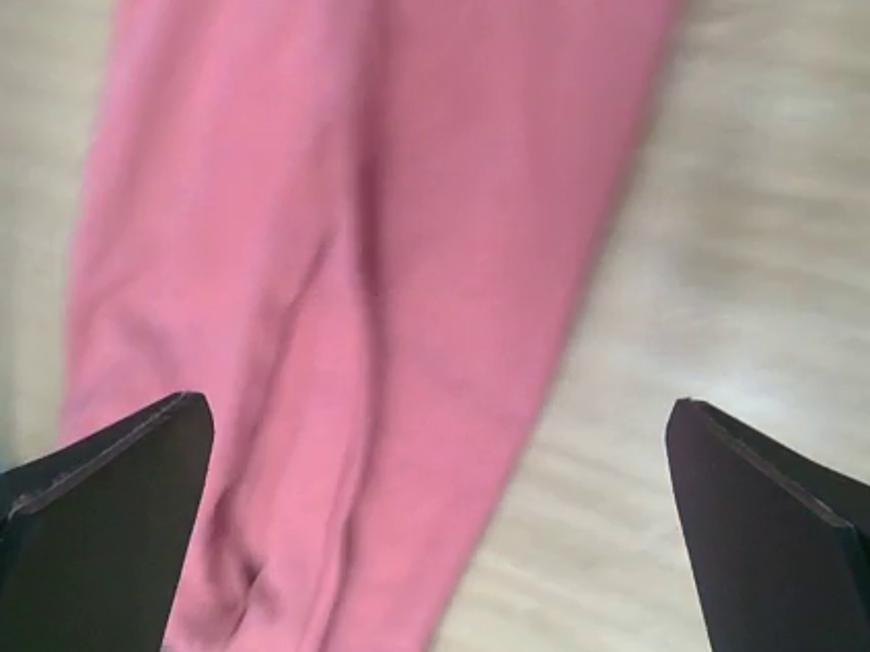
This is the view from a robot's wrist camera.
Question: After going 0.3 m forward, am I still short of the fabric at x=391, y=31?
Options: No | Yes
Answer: No

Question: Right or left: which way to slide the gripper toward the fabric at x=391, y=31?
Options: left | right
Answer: left

